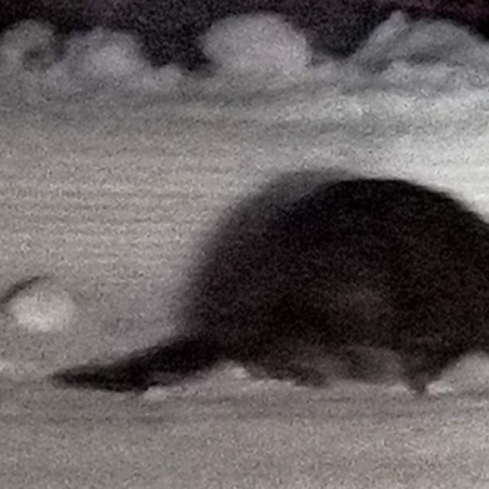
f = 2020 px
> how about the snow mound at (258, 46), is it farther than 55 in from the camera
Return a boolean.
True
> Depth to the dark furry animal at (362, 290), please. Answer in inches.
132.5 in
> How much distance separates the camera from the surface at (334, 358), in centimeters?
330.8 cm
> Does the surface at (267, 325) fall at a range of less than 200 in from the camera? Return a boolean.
True
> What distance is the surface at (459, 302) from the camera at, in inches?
132.8 in
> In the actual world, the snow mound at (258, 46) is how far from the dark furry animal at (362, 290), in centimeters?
47.1 cm
